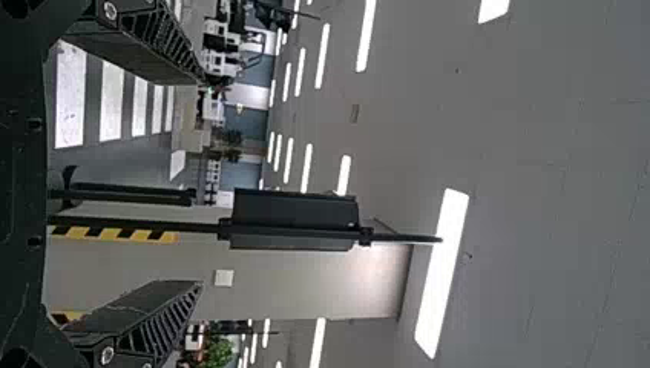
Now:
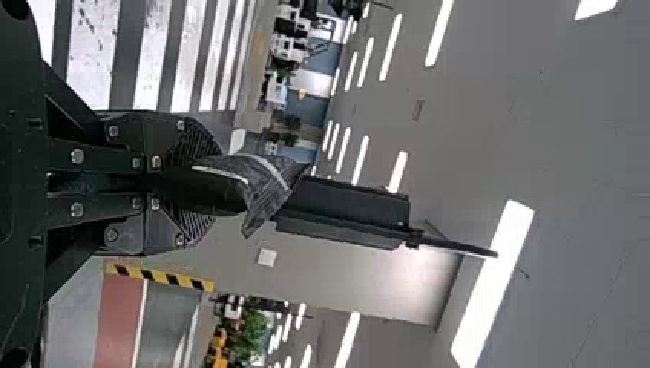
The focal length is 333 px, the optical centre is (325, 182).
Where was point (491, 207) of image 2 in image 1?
[432, 197]
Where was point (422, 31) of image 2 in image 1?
[349, 39]
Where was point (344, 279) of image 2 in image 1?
[304, 287]
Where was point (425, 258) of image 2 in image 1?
[379, 254]
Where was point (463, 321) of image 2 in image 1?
[421, 307]
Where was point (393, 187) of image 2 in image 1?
[341, 191]
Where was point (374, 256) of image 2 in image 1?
[331, 260]
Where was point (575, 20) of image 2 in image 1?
[479, 23]
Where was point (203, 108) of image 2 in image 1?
[136, 132]
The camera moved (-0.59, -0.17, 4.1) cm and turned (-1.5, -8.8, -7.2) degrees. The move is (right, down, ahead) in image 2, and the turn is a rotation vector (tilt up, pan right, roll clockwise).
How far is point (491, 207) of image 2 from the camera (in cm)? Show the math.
Same point in image 1: (432, 197)
Lens distortion: small
Without the rotation = (432, 197) rotated by (1.5, 8.8, 7.2) degrees = (489, 206)
Disparity in x = 489 - 491 = -2 px, too small to triangulate
Depth ≈ 244.7 cm
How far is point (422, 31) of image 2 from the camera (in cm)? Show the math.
Same point in image 1: (349, 39)
Lens distortion: small
Without the rotation = (349, 39) rotated by (1.5, 8.8, 7.2) degrees = (421, 32)
Disparity in x = 421 - 422 = -1 px, too small to triangulate
Depth ≈ 468.2 cm
